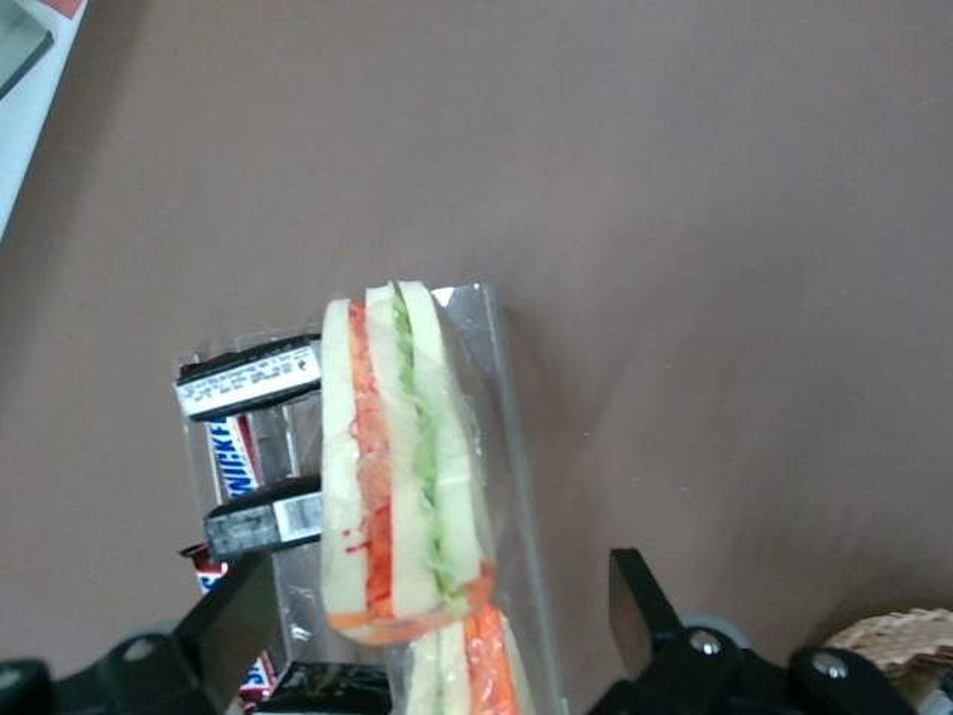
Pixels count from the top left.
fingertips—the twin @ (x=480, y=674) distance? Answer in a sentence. Measured at the fingertips, my distance to the twin @ (x=480, y=674) is 12.0 cm.
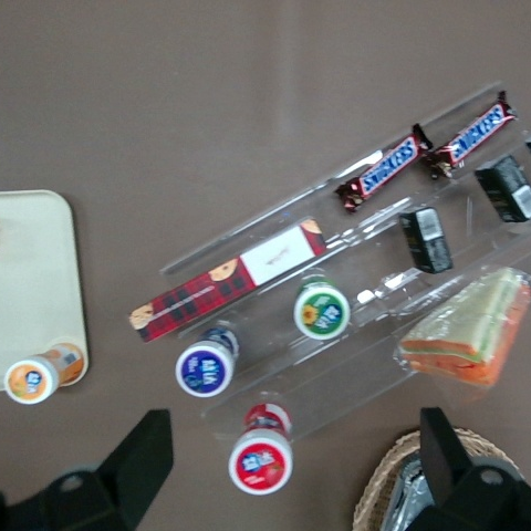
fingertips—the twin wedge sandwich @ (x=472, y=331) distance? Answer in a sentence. Measured at the fingertips, my distance to the twin wedge sandwich @ (x=472, y=331) is 25.8 cm.
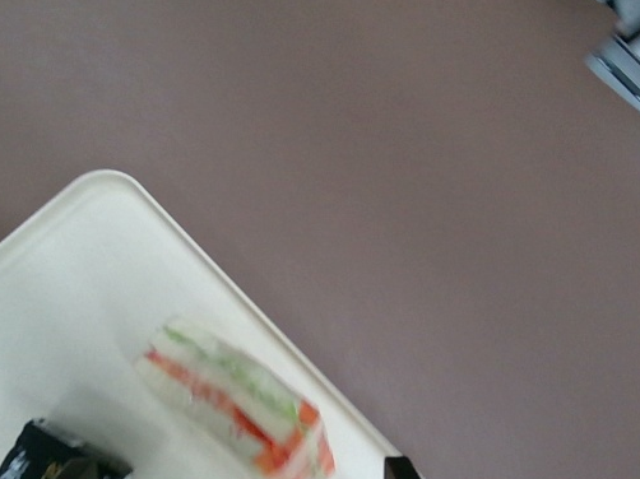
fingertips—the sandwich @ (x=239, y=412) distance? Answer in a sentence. Measured at the fingertips, my distance to the sandwich @ (x=239, y=412) is 10.2 cm.
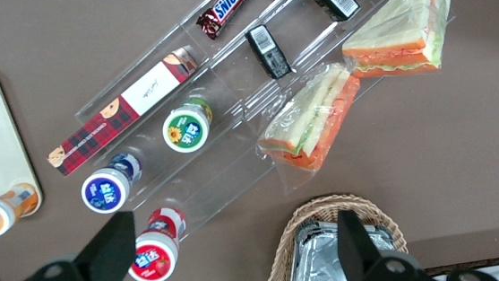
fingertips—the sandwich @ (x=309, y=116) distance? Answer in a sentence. Measured at the fingertips, my distance to the sandwich @ (x=309, y=116) is 22.5 cm.
